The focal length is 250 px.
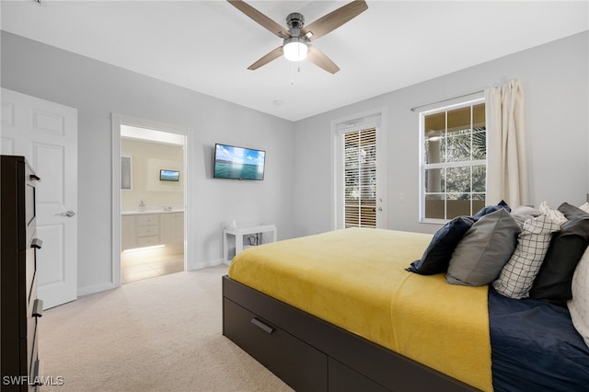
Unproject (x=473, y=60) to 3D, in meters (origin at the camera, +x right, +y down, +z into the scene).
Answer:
(2.11, -1.60, 2.92)

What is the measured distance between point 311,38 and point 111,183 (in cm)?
285

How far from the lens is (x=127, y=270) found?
3.77 m

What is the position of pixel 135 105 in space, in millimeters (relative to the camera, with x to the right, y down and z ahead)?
(-2080, -1188, 3244)

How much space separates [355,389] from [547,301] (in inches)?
35.7

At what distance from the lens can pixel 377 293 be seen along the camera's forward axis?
1.15 m

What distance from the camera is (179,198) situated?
600cm

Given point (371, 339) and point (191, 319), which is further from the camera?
point (191, 319)

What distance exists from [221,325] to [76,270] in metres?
1.88

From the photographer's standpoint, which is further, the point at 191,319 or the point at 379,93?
the point at 379,93

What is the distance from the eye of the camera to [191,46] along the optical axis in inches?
104

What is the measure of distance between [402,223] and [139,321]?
11.3 ft

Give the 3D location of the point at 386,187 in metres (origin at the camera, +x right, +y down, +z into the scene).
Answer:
(1.43, -0.14, 3.88)

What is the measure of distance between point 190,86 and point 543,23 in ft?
13.4

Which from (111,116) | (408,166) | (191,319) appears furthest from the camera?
(408,166)

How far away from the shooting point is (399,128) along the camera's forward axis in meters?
3.72

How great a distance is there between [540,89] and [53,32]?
5.02 m

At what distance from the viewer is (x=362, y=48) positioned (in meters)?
2.67

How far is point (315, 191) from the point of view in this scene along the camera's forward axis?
4.96m

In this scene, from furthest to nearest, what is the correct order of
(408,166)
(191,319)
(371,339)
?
(408,166) → (191,319) → (371,339)

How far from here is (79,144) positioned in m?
2.83

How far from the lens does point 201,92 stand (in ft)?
12.6
